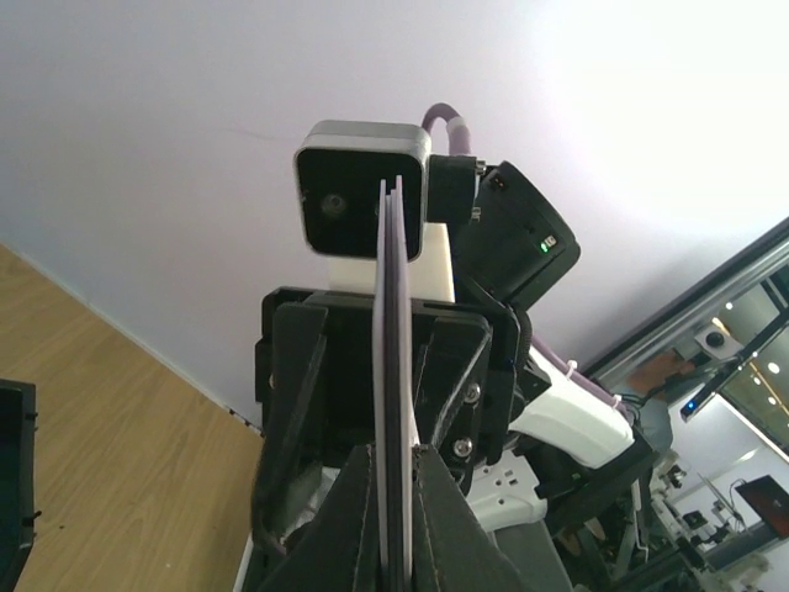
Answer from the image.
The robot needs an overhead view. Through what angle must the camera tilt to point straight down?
about 76 degrees
